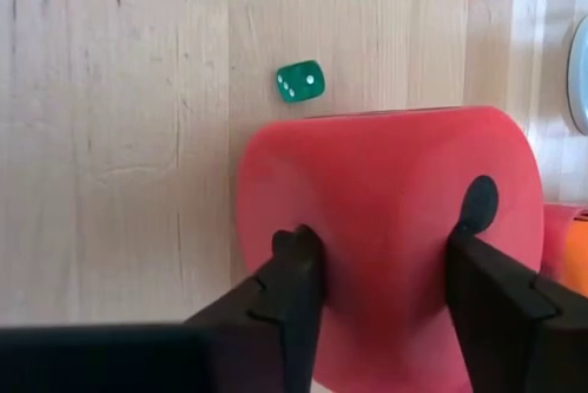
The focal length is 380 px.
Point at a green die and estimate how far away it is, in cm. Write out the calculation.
Position in the image: (299, 79)
Opposite edges: (278, 87), (323, 76)
Apparent size = sqrt((323 - 278)^2 + (87 - 76)^2) = 46 px
True size: about 1.8 cm
Depth = focal length * true size / apparent size = 380 * 1.8 / 46 = 14.9 cm
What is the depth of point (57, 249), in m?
0.103
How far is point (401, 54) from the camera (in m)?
0.171
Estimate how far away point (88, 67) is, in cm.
10.2
